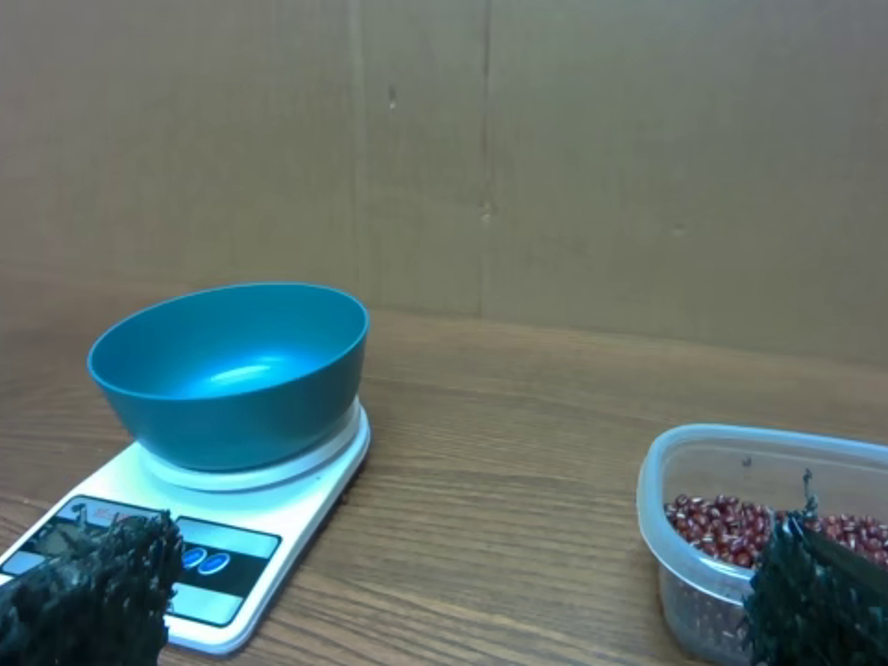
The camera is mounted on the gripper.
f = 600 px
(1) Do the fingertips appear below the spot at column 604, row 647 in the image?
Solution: no
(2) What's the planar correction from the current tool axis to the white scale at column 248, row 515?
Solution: left 12.9cm / down 16.7cm
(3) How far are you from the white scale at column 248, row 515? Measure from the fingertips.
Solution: roughly 28.7cm
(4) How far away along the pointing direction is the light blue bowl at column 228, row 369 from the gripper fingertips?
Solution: roughly 32.2cm
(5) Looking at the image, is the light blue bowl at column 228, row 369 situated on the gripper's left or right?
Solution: left
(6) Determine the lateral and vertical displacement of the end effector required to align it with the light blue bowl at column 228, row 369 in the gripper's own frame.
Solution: left 18.4cm / down 14.1cm
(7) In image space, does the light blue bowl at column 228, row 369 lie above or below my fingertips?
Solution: above
